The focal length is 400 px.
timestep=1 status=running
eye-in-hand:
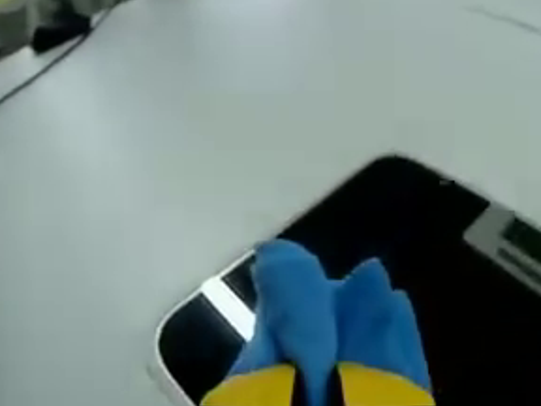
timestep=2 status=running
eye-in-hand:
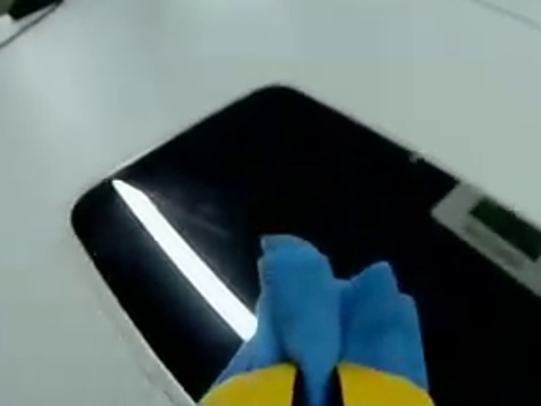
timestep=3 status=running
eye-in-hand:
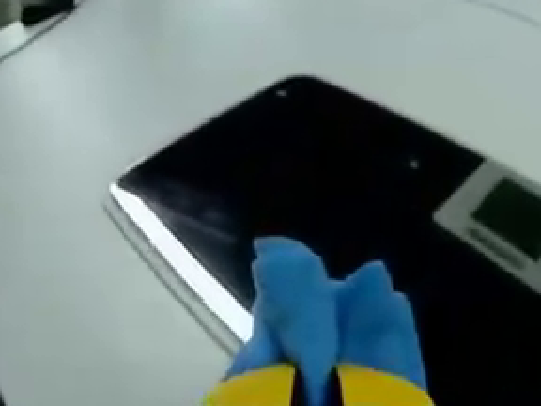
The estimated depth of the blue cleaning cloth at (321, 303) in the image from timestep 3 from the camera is 118 mm.
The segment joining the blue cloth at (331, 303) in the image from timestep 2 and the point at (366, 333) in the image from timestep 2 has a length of 15 mm.
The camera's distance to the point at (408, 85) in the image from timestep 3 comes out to 261 mm.
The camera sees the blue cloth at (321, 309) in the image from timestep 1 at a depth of 117 mm.
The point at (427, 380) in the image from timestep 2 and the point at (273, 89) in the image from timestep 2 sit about 190 mm from each other.
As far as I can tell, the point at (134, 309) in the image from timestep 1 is 161 mm from the camera.
